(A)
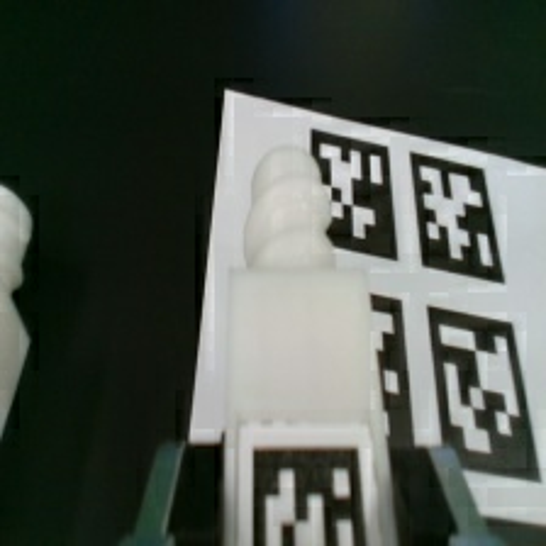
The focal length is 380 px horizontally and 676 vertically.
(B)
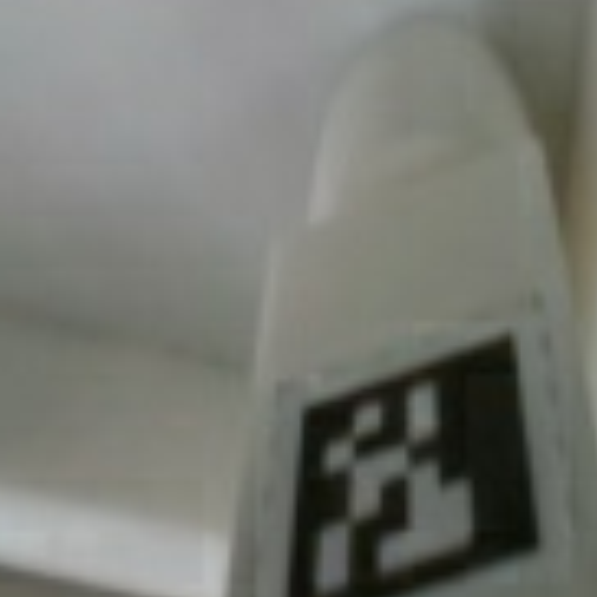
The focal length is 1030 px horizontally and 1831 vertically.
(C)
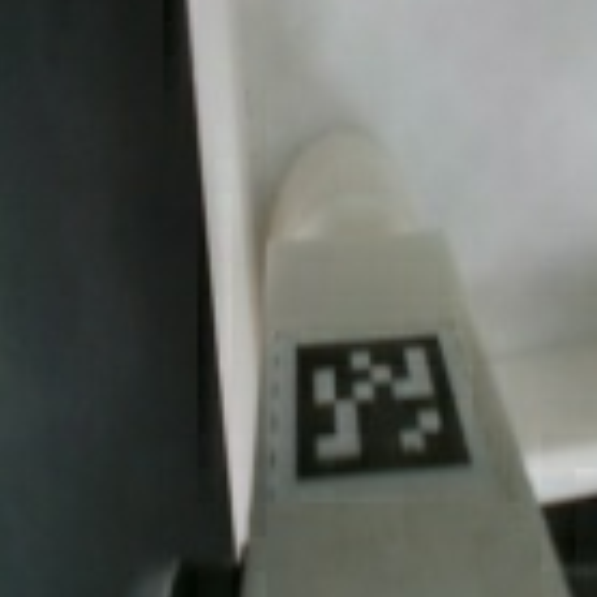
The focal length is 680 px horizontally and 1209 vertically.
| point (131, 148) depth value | 151 mm |
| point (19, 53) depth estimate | 146 mm |
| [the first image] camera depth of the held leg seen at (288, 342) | 78 mm |
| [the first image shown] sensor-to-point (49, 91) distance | 213 mm |
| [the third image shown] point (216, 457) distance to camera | 170 mm |
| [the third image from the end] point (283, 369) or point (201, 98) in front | Point (283, 369) |
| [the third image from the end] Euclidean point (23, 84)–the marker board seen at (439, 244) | 235 mm |
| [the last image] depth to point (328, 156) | 129 mm |
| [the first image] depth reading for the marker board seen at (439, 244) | 214 mm |
